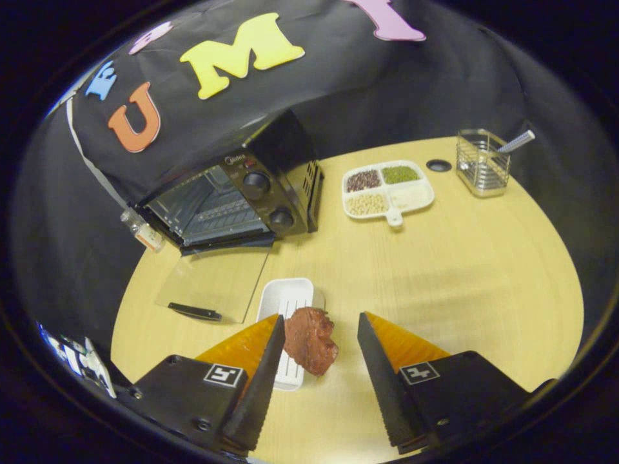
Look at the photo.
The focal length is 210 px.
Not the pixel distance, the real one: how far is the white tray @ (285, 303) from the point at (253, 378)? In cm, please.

Straight line: 19.2 cm.

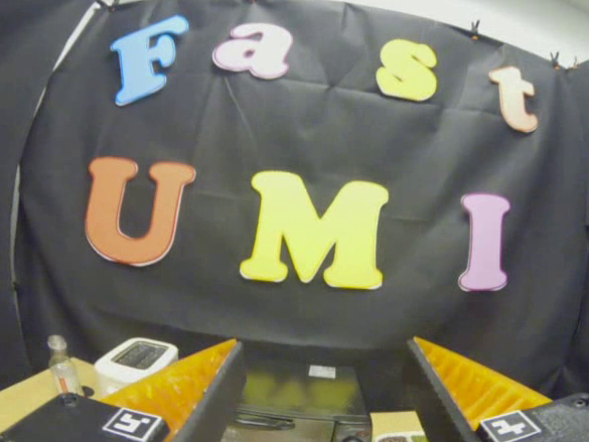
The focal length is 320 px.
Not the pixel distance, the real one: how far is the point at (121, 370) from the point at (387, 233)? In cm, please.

Straight line: 68.1 cm.

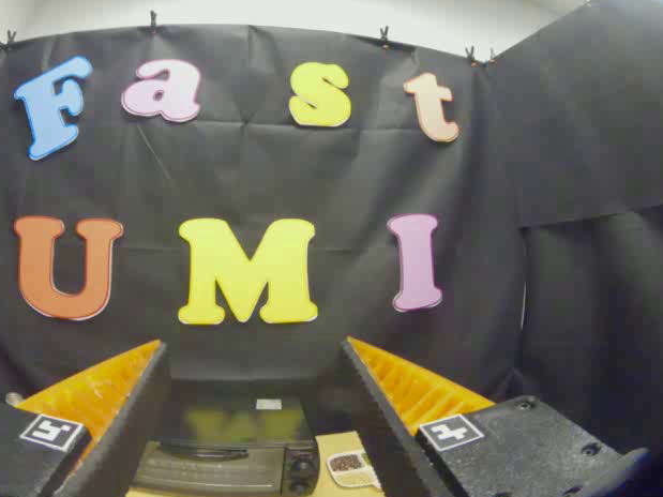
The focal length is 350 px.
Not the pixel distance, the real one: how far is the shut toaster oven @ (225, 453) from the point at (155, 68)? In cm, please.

Straight line: 108.4 cm.

